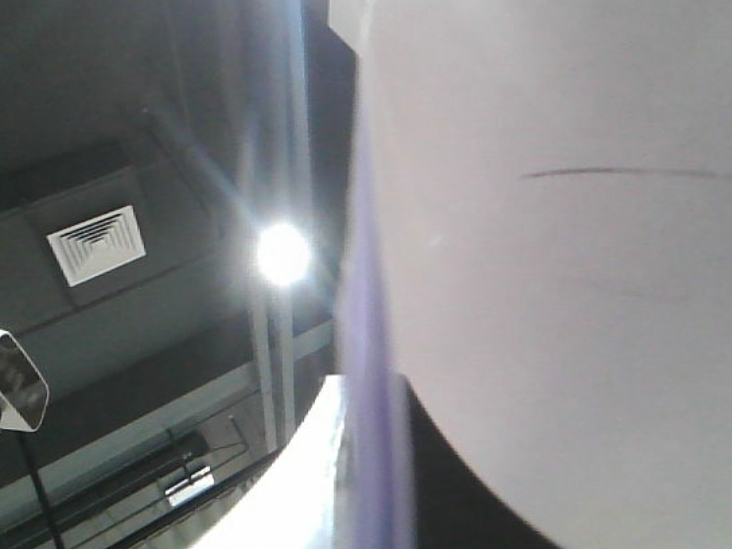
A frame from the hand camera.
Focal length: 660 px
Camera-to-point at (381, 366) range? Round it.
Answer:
approx. 13 centimeters
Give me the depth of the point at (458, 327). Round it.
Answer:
approx. 26 centimeters
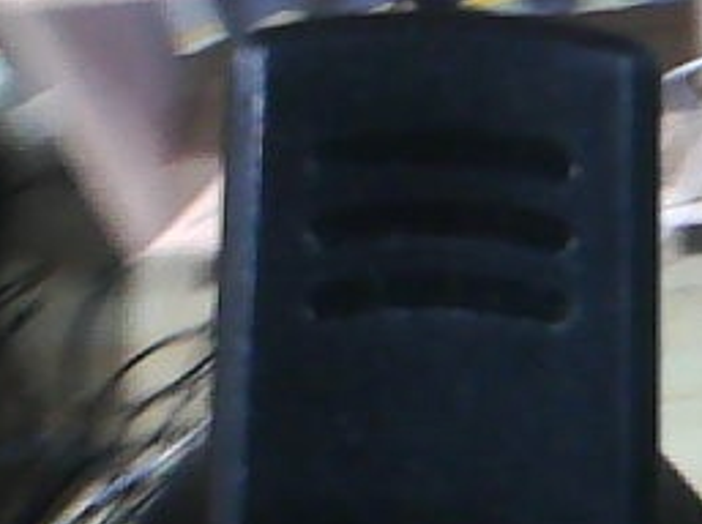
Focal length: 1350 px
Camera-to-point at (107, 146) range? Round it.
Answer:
approx. 121 centimeters
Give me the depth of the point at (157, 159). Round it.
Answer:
approx. 132 centimeters
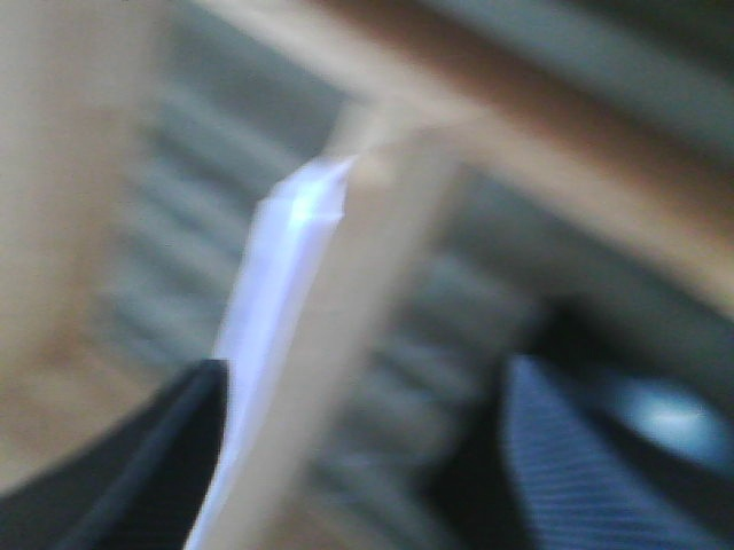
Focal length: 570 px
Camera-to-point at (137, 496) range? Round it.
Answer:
approx. 8 centimeters
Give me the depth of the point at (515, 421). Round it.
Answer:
approx. 12 centimeters
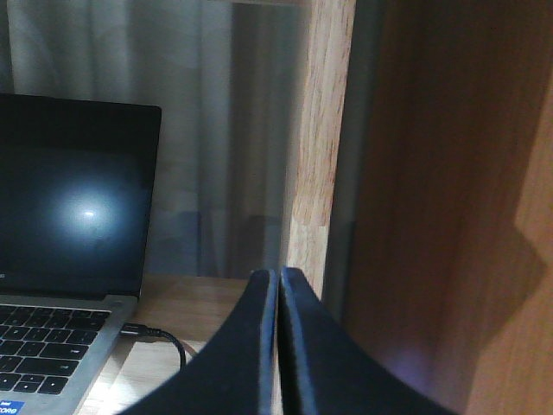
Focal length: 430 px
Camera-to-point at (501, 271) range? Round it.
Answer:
approx. 30 centimeters
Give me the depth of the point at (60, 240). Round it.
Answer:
approx. 46 centimeters
